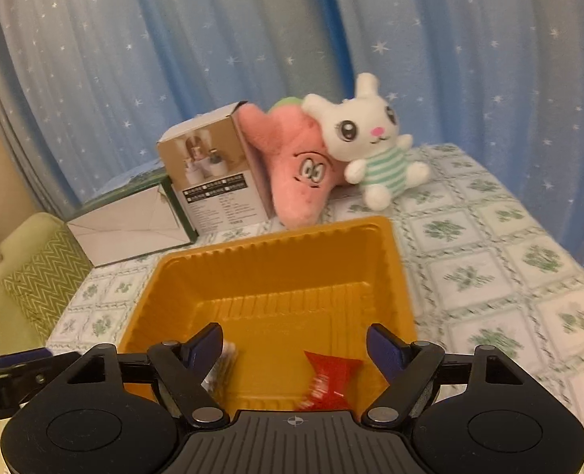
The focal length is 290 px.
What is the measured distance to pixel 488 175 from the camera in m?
0.403

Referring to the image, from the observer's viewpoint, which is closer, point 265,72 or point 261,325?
point 261,325

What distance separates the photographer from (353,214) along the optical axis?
1.372 ft

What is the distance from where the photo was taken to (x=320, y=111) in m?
0.384

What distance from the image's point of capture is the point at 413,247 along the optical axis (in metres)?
0.329

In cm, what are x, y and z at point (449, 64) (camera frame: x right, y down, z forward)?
(31.3, -35.5, 46.9)

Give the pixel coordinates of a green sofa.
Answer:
(35,268)

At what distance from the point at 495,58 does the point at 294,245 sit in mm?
574

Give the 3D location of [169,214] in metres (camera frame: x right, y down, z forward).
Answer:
(-0.197, -0.038, 0.454)

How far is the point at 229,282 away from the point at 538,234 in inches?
14.96

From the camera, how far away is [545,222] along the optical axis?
566mm

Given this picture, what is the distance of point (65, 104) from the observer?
2.582ft

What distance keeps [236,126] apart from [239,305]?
24.4 centimetres

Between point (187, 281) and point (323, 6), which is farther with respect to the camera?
point (323, 6)

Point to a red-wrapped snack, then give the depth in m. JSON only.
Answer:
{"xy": [328, 375], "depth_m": 0.209}

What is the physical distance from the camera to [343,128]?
1.205 feet

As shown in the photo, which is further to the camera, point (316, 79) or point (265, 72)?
point (265, 72)

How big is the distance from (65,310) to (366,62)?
2.413 feet

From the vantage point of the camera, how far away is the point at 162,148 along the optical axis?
1.354 feet
